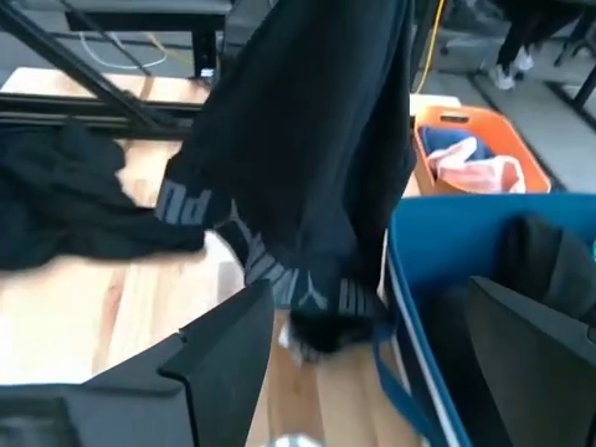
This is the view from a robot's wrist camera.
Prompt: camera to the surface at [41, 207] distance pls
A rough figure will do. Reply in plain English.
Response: The camera is separated from the surface at [41, 207] by 43 centimeters.

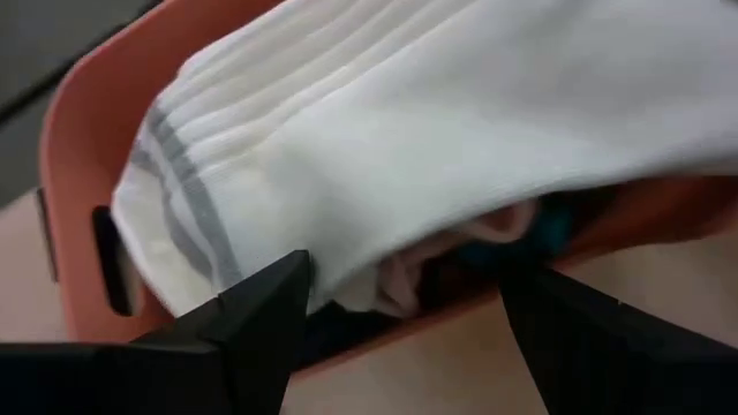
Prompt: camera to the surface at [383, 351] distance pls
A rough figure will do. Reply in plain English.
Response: The camera is separated from the surface at [383, 351] by 17 centimeters.

